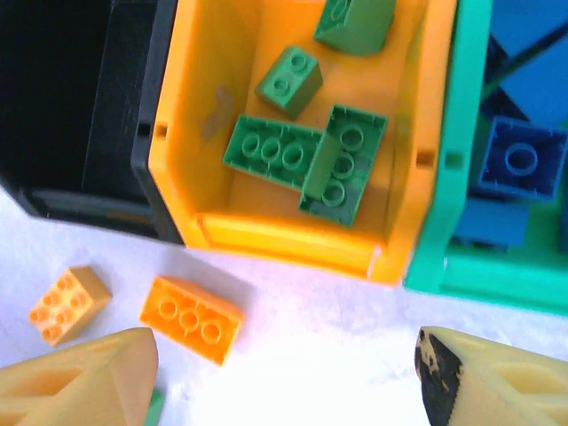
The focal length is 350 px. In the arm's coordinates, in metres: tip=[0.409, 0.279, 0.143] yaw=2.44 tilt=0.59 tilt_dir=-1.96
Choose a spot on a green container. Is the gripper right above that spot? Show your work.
Green container: pixel (448, 160)
Going straight down, the gripper lands at: (327, 290)
Gap right in the picture ≈ 0.054 m
Gap up in the picture ≈ 0.057 m
Picture right, in the arm's axes = (cos(yaw), sin(yaw)) = (cos(2.44), sin(2.44)) = (-0.764, 0.645)
Picture up, in the arm's axes = (-sin(yaw), cos(yaw)) = (-0.645, -0.764)
Move = gap right * picture right + gap up * picture up = 0.054 * (-0.764, 0.645) + 0.057 * (-0.645, -0.764) = (-0.078, -0.009) m
New position = tip + move = (0.409, 0.279) + (-0.078, -0.009) = (0.331, 0.270) m
Distance to move = sqrt((-0.078)^2 + (-0.009)^2) = 0.079 m
Lined up (within 0.02 m)? 0.079 >= 0.02, so no
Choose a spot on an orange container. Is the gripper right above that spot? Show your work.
Orange container: pixel (284, 245)
Going straight down, the gripper lands at: (327, 290)
Gap right in the picture ≈ -0.018 m
Gap up in the picture ≈ 0.028 m
Picture right, in the arm's axes = (cos(yaw), sin(yaw)) = (cos(2.44), sin(2.44)) = (-0.764, 0.645)
Picture up, in the arm's axes = (-sin(yaw), cos(yaw)) = (-0.645, -0.764)
Move = gap right * picture right + gap up * picture up = -0.018 * (-0.764, 0.645) + 0.028 * (-0.645, -0.764) = (-0.004, -0.033) m
New position = tip + move = (0.409, 0.279) + (-0.004, -0.033) = (0.405, 0.246) m
Distance to move = sqrt((-0.004)^2 + (-0.033)^2) = 0.033 m
Lined up (within 0.02 m)? 0.033 >= 0.02, so no
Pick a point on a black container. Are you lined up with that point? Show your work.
Black container: pixel (88, 107)
Going straight down, the gripper lands at: (327, 290)
Gap right in the picture ≈ -0.170 m
Gap up in the picture ≈ 0.131 m
Picture right, in the arm's axes = (cos(yaw), sin(yaw)) = (cos(2.44), sin(2.44)) = (-0.764, 0.645)
Picture up, in the arm's axes = (-sin(yaw), cos(yaw)) = (-0.645, -0.764)
Move = gap right * picture right + gap up * picture up = -0.170 * (-0.764, 0.645) + 0.131 * (-0.645, -0.764) = (0.045, -0.210) m
New position = tip + move = (0.409, 0.279) + (0.045, -0.210) = (0.454, 0.069) m
Distance to move = sqrt(0.045^2 + (-0.210)^2) = 0.215 m
Lined up (within 0.02 m)? 0.215 >= 0.02, so no
